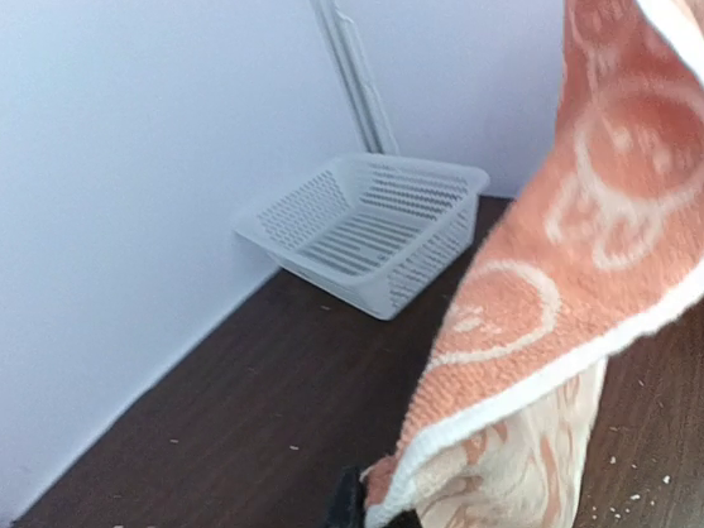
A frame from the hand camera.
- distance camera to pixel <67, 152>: 0.48 m
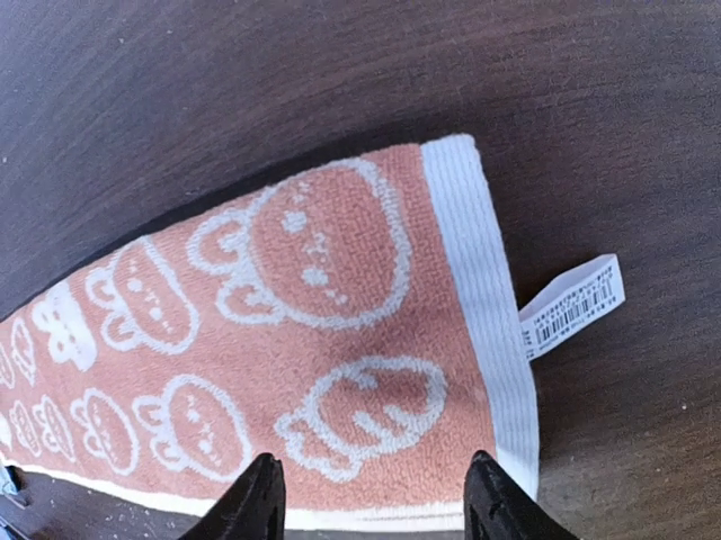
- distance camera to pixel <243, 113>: 0.12 m
